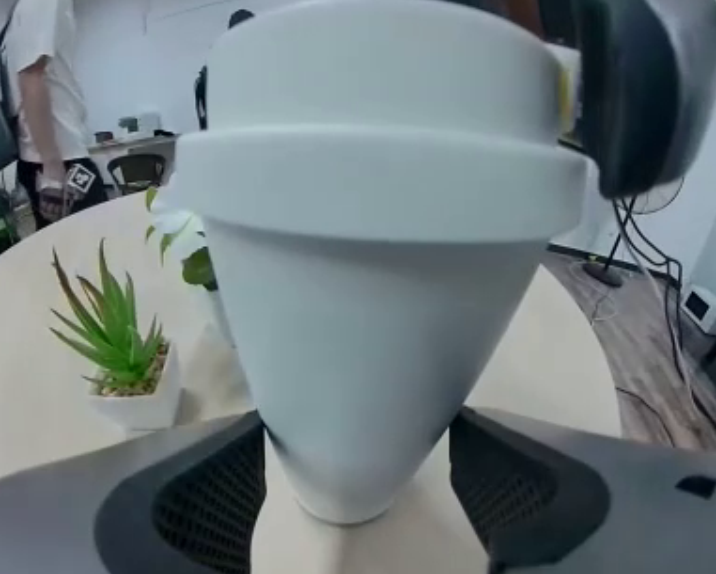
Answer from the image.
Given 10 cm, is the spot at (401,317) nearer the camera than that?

Yes.

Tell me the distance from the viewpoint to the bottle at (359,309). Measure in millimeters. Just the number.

41

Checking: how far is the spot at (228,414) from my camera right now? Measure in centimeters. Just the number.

18.2

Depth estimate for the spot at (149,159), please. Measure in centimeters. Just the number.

208.3

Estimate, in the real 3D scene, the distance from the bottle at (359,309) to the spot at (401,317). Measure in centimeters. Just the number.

0.7

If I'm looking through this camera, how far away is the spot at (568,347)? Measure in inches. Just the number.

10.2

